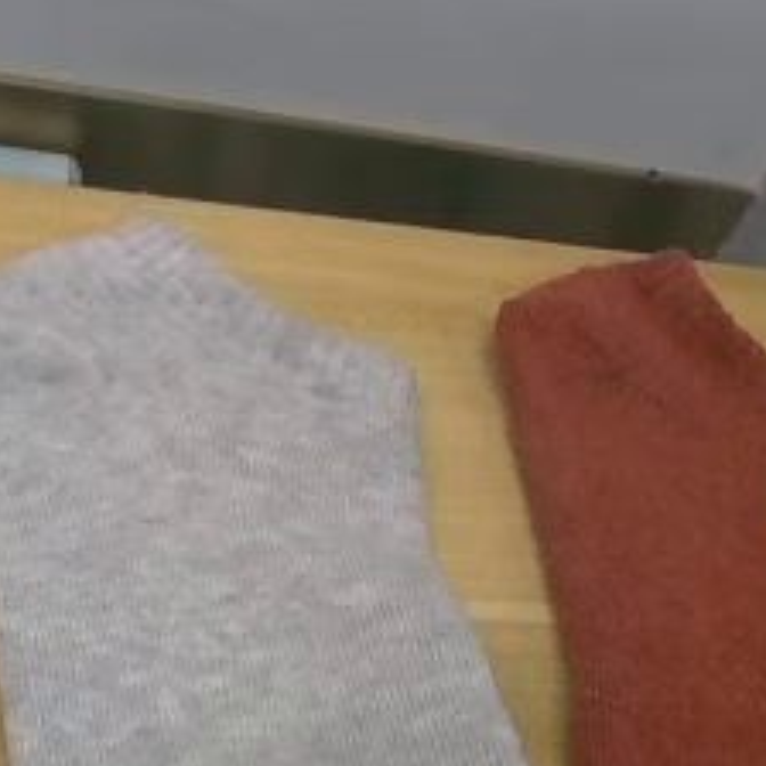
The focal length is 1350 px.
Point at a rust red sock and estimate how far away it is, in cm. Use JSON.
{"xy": [665, 436], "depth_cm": 25.3}
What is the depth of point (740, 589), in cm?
23.0
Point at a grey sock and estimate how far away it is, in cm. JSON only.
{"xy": [247, 685], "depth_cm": 21.2}
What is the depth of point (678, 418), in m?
0.26
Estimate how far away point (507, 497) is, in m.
0.25
